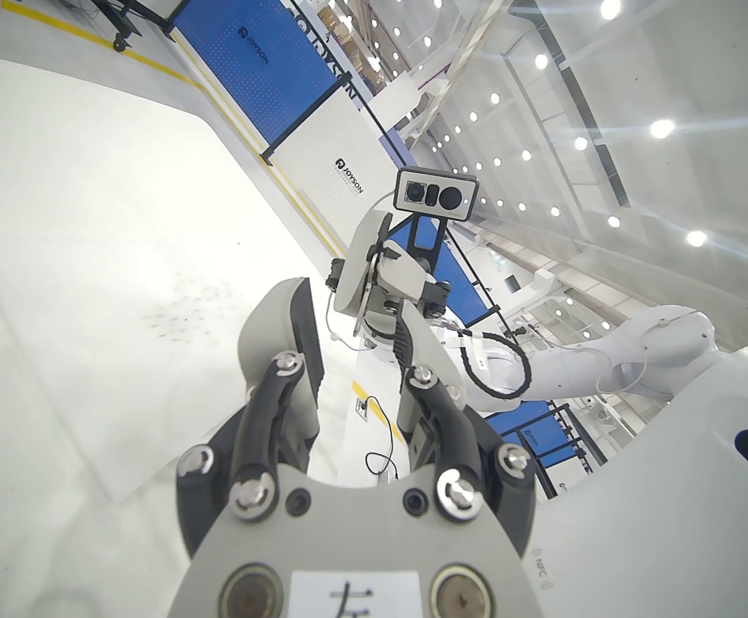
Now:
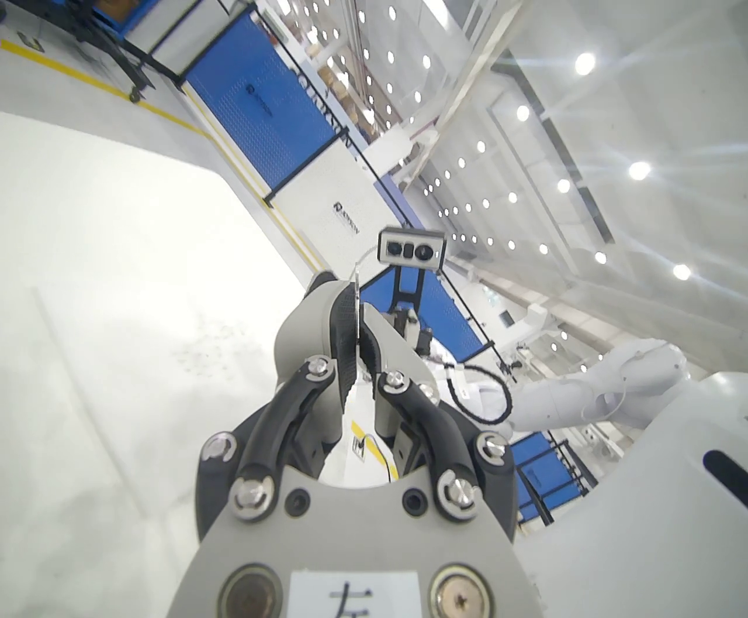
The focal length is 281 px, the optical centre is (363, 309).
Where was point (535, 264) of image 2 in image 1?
[545, 227]
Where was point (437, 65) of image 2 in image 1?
[449, 5]
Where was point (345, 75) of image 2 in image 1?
[348, 18]
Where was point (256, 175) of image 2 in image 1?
[253, 129]
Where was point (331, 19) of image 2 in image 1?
out of view
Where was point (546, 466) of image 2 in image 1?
[543, 428]
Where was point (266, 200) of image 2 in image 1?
[264, 156]
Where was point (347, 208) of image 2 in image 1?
[350, 165]
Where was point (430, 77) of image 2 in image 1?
[442, 18]
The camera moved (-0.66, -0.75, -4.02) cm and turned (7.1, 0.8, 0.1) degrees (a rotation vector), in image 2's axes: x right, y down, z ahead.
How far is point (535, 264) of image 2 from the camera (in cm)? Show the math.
Match in image 1: (545, 227)
Lens distortion: small
Without the rotation = (545, 227) rotated by (-7.1, -0.8, -0.1) degrees = (534, 264)
Shift in x = 534 - 535 = -1 px, too small to triangulate
Depth ≈ 614.5 cm
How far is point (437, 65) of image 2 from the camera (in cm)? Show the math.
Match in image 1: (449, 5)
Lens distortion: too large to triangulate
Depth ≈ 446.2 cm
